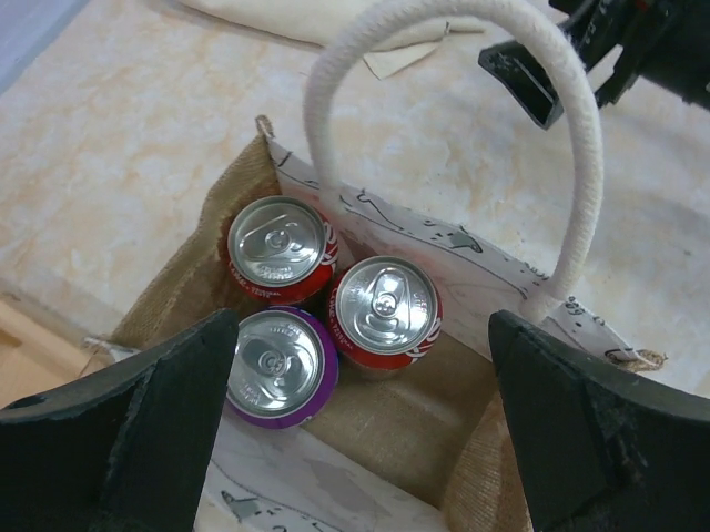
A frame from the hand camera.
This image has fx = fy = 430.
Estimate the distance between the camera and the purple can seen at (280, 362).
~22.0 cm
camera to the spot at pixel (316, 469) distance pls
~26.5 cm
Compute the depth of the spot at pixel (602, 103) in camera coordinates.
~29.8 cm
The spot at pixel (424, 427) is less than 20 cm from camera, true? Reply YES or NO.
NO
